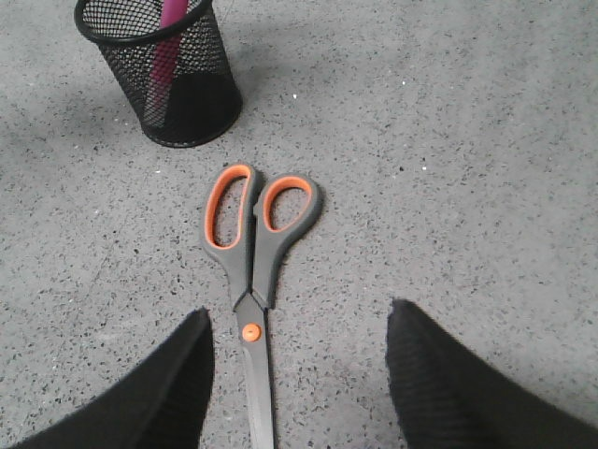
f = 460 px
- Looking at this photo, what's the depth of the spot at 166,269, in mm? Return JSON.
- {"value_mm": 290}
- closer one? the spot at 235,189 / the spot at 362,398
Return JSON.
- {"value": "spot at 362,398"}
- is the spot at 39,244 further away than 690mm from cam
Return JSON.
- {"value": false}
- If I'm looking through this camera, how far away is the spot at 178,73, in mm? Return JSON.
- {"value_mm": 303}
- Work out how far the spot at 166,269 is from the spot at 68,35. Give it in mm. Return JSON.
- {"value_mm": 308}
